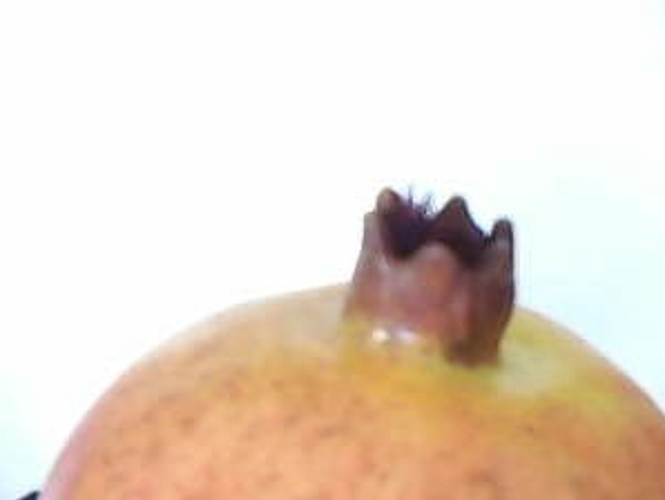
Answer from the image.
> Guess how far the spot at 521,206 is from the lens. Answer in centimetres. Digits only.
20.1
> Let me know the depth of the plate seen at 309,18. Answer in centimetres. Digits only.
21.7
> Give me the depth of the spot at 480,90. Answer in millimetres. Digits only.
200
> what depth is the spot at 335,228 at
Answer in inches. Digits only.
8.6
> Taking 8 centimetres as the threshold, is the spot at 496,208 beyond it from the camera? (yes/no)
yes
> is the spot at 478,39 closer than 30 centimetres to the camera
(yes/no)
yes
